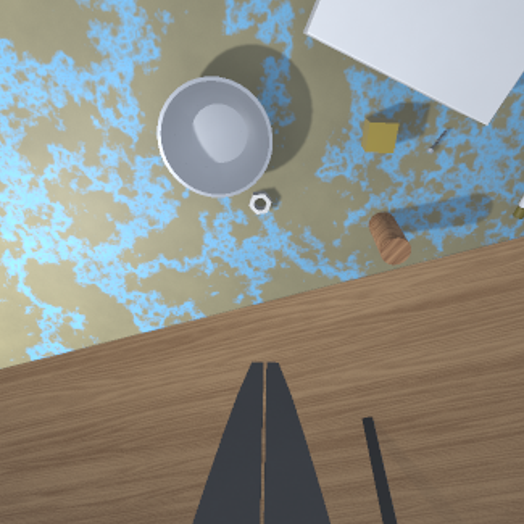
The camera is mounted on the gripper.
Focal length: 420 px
estimated depth of the box at x=426, y=16 (m) = 0.270
gripper tip distance to the bowl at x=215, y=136 (m) = 0.300
the box at x=426, y=16 left or right of hand = right
left or right from the jaws to the cylinder = right
distance, fingertips to point x=65, y=34 (m) = 0.359
closer to gripper tips (point x=142, y=279, the nut) = nut
